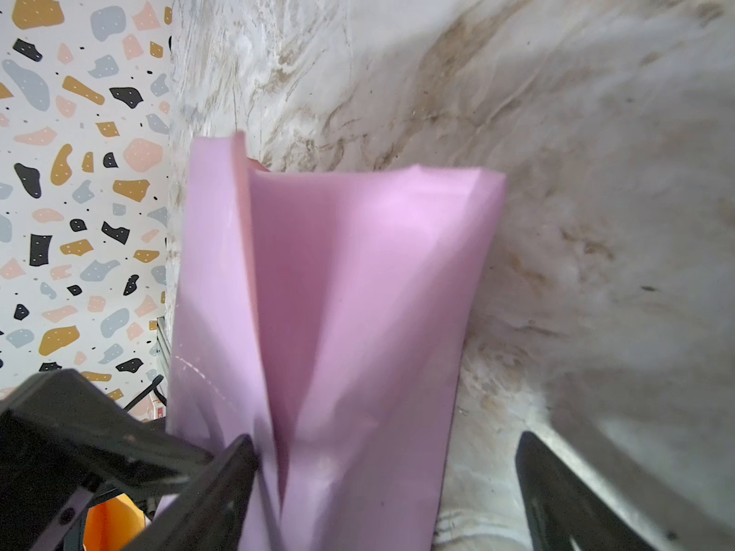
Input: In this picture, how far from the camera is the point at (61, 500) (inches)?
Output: 5.7 inches
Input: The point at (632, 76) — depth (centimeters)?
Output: 8.2 centimeters
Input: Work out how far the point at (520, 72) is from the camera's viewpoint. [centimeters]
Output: 10.5 centimeters
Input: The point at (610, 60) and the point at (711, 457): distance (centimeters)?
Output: 10.3 centimeters
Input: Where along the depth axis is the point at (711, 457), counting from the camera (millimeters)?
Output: 72 millimeters
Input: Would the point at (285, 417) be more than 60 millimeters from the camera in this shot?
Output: yes
